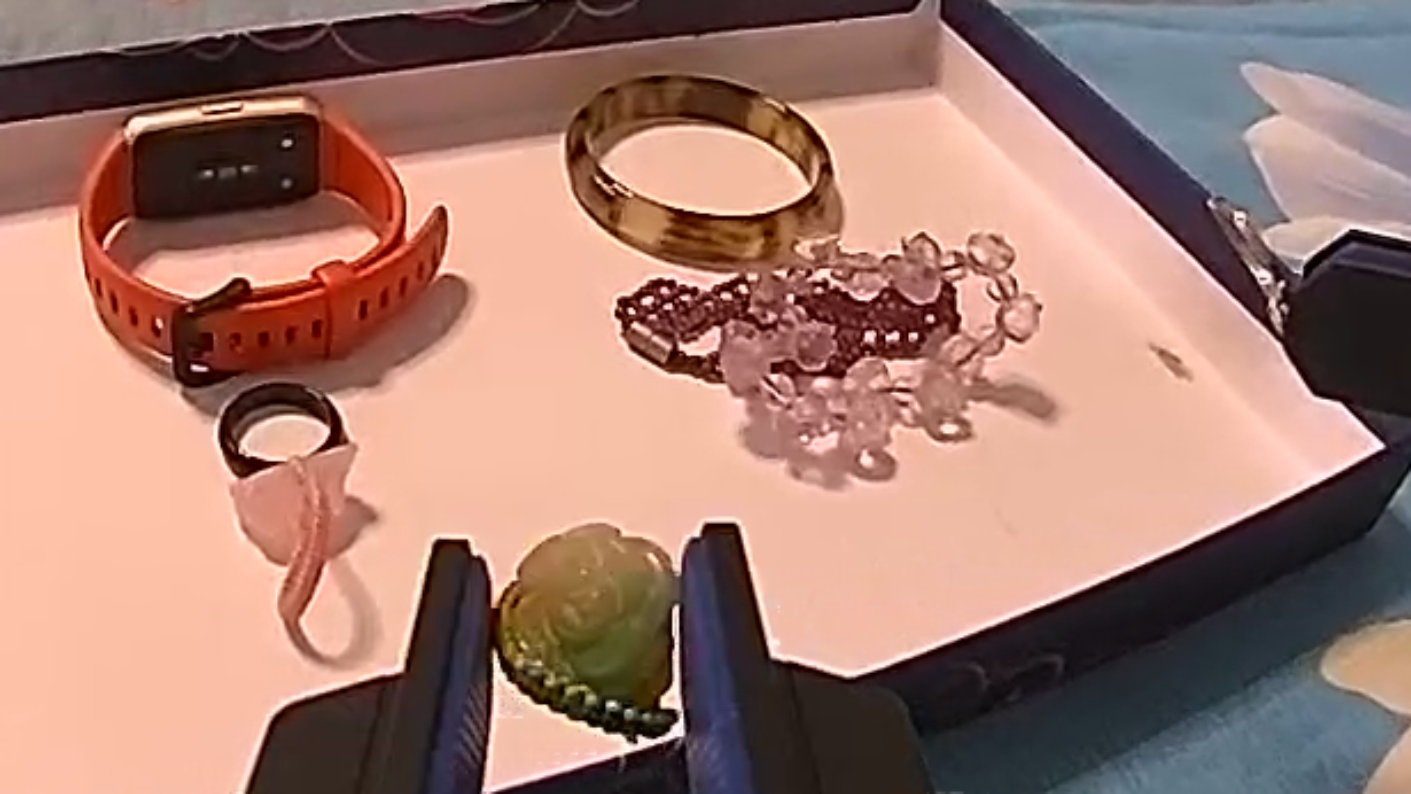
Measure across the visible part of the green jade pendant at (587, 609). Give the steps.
True size ~ 1.9 cm
Edges: (587, 524), (587, 726)
Size in pixels = 726 - 524 = 202 px
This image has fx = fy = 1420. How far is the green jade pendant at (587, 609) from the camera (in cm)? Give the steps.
Distance from the camera = focal length * true size / size in pixels = 1420 * 1.9 / 202 = 13.4 cm
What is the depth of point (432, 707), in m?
0.098
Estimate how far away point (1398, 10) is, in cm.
47.6
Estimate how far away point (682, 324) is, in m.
0.283
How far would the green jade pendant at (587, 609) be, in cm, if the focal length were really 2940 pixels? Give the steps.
Distance from the camera = focal length * true size / size in pixels = 2940 * 1.9 / 202 = 27.7 cm
